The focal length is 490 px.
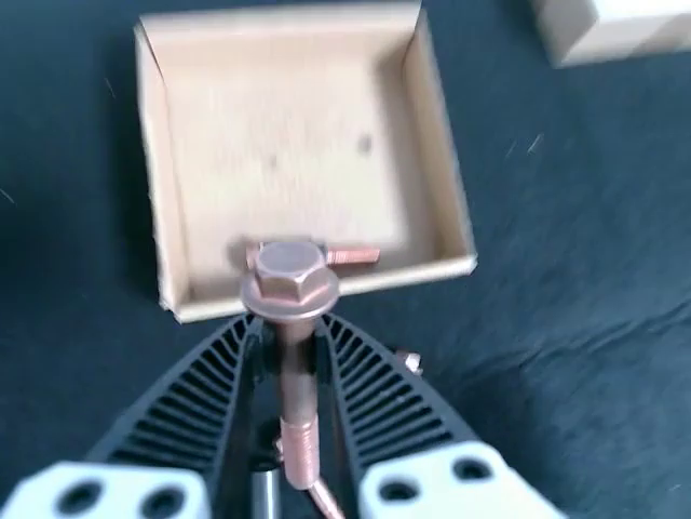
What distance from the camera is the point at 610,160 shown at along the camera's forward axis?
329 mm

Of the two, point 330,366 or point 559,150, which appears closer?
point 330,366

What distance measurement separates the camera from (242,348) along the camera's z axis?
107mm

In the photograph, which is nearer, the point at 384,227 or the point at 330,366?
the point at 330,366

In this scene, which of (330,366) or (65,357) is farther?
(65,357)

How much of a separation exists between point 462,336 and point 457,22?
0.699ft

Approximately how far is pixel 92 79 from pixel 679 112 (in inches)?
15.52

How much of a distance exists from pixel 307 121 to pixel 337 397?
24.6 cm

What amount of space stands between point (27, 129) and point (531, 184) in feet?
1.03

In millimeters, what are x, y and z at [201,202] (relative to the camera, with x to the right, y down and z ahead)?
(-80, -30, 297)

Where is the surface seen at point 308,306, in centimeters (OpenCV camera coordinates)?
(-0.5, 1.2, 10.4)

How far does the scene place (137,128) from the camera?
306 mm

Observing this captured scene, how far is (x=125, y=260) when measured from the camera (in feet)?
0.95

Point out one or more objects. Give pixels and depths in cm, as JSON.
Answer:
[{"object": "cardboard box", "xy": [441, 162], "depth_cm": 29.5}, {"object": "bolt", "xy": [289, 283], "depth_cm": 10.2}]

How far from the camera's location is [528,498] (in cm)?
7.2

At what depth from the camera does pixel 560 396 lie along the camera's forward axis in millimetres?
299

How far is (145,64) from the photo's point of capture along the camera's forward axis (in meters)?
0.28

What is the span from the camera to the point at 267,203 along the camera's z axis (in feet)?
0.98
